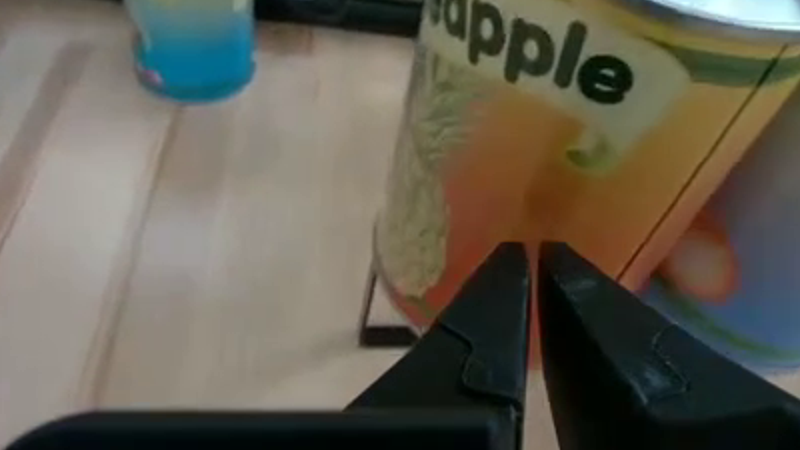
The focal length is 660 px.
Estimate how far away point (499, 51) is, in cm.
9.4
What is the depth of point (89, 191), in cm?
31.9
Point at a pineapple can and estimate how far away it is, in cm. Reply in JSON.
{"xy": [607, 111], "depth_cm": 9.2}
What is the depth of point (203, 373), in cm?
27.5
